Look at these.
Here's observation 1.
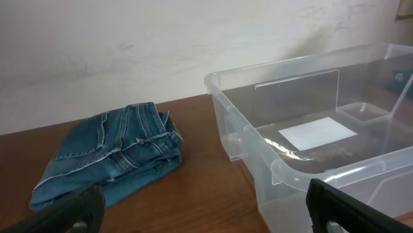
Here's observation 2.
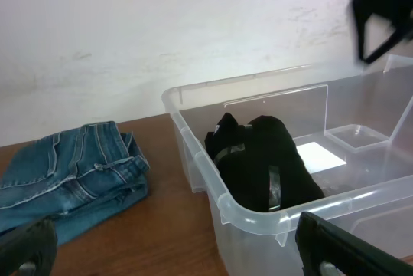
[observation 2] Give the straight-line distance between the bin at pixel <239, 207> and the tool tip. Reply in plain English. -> I estimate 78 mm.
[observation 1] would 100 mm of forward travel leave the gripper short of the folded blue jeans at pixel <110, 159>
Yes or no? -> yes
